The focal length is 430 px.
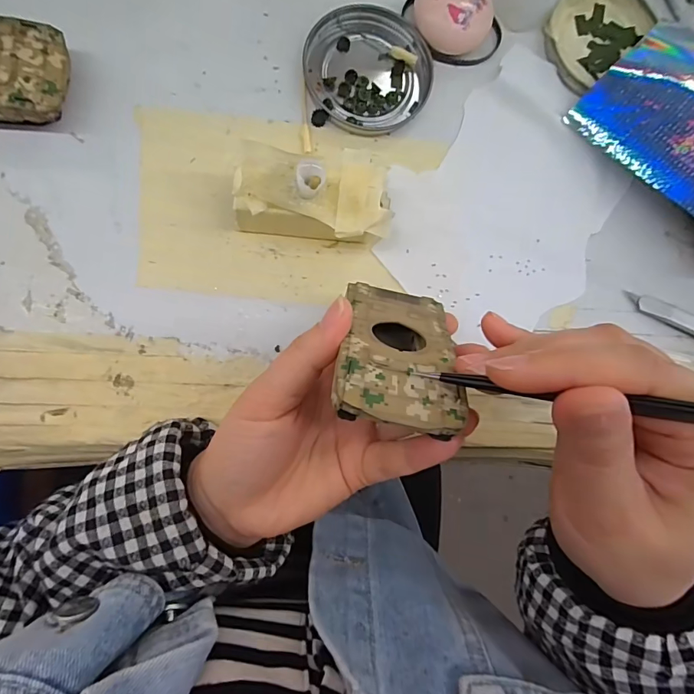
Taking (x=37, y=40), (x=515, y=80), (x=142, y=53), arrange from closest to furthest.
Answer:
(x=37, y=40), (x=142, y=53), (x=515, y=80)

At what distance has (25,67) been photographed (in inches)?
8.57

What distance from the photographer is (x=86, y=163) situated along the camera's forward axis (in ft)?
0.785

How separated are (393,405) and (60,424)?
18.7 centimetres

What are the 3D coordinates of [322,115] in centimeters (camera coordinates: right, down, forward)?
(-1.6, -14.1, 26.3)

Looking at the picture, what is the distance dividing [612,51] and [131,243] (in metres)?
0.340

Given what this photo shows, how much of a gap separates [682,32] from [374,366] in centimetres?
33.7

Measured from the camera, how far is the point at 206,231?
0.248 meters

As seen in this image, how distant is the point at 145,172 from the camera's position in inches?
9.63

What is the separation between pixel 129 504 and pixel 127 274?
0.414ft

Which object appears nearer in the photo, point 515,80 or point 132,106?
point 132,106

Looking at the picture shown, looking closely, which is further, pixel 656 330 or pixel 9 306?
pixel 656 330

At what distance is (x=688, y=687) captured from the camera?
185 millimetres

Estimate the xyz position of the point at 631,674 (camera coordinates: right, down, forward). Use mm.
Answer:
(120, 139, 191)

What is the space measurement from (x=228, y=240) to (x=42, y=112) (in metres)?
0.115

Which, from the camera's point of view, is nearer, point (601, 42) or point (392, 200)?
point (392, 200)

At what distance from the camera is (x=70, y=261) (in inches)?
9.25

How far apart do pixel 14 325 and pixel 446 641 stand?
0.278 m

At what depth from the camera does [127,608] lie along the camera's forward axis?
17.4 centimetres

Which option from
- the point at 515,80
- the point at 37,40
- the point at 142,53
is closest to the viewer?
the point at 37,40

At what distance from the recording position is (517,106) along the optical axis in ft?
0.950

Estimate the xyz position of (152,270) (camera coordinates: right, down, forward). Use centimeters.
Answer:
(-11.1, -4.4, 24.1)

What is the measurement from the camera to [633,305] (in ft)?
0.957
